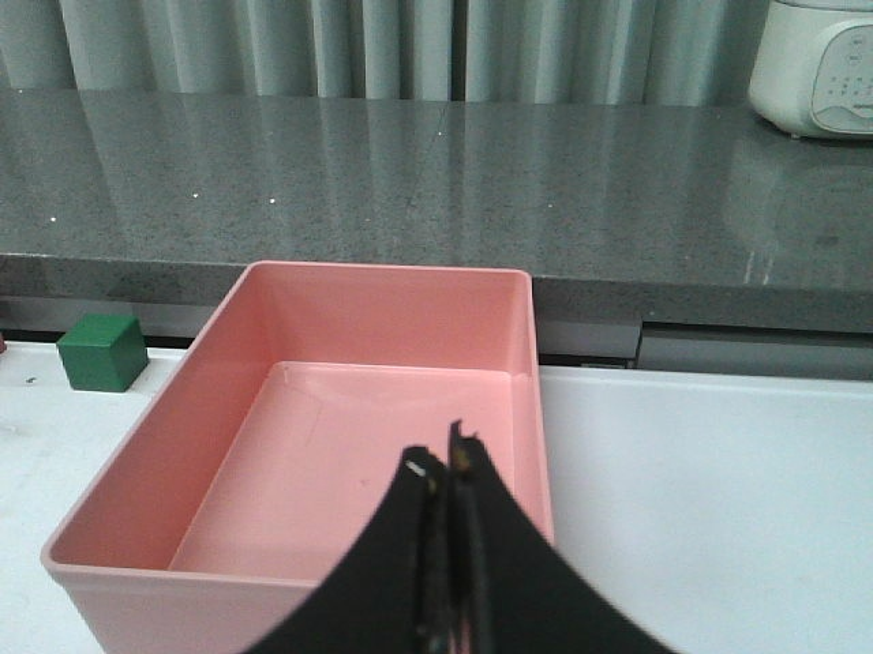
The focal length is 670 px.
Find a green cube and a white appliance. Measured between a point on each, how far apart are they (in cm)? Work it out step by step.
Green cube: at (104, 354), depth ≈ 56.8 cm
White appliance: at (810, 87), depth ≈ 86.1 cm
Gap in the image plane ≈ 82.1 cm
Depth gap = 86.1 - 56.8 = 29.3 cm
Straight-line distance = √(gap in the image plane² + depth gap²) = √(82.1² + 29.3²) = 87.2 cm
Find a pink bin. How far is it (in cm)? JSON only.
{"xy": [253, 470], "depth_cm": 49.8}
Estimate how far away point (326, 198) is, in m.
0.740
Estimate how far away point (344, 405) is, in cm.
56.5
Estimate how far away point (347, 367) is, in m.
0.612
